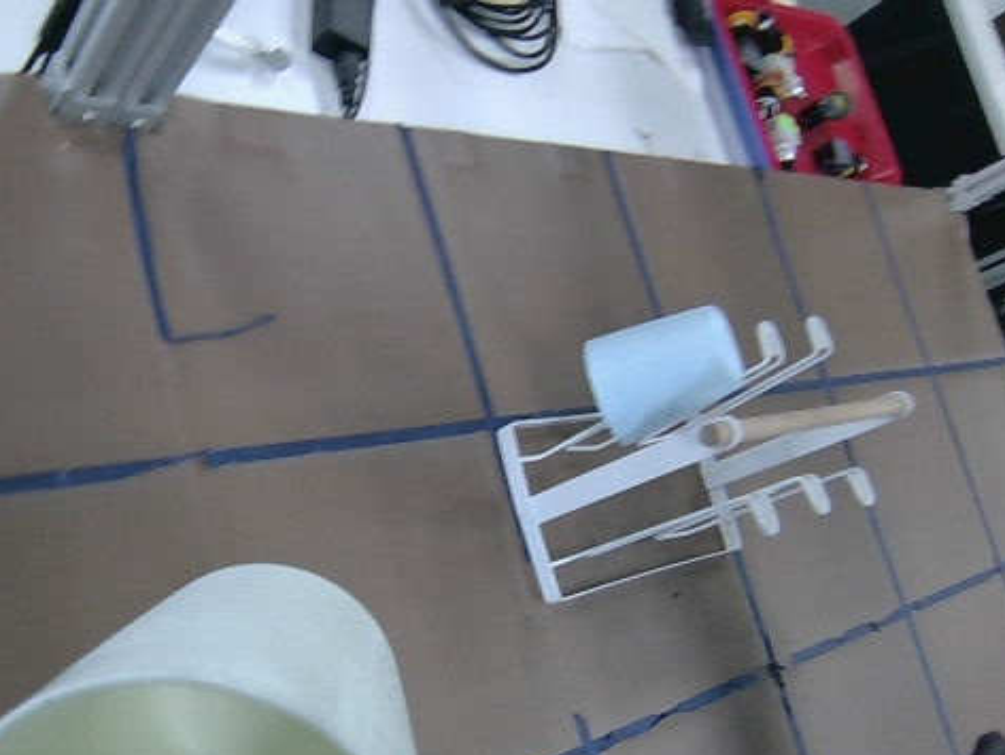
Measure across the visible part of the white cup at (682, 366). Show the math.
Real size ≈ 9.5 cm
Opposite edges: (595, 396), (739, 348)
Size in the image = √((739 - 595)² + (396 - 348)²) = 152 px
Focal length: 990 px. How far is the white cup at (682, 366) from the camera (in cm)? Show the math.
Depth = focal length · real size / size in the image = 990 · 9.5 / 152 = 61.9 cm
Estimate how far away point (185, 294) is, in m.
0.600
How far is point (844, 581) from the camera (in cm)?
92.1
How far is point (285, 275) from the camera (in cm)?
64.8
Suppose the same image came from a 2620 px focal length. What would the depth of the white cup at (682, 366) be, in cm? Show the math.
Depth = focal length · real size / size in the image = 2620 · 9.5 / 152 = 163.8 cm
